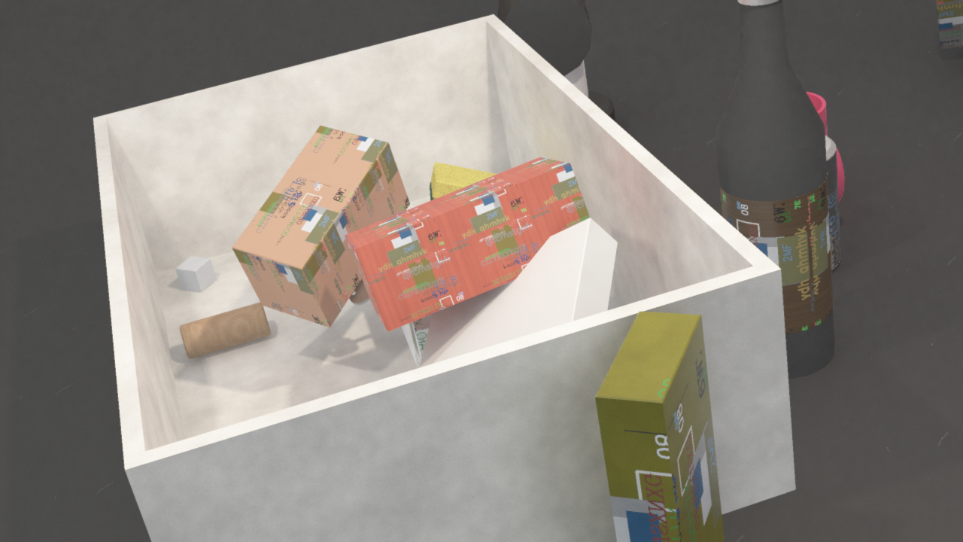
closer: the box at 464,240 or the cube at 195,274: The box.
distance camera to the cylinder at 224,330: 114.8 centimetres.
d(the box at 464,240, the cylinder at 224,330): 32.0 centimetres.
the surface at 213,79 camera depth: 181.9 centimetres.
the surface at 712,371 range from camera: 82.0 centimetres.
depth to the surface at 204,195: 130.0 centimetres.
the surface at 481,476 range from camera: 80.4 centimetres.
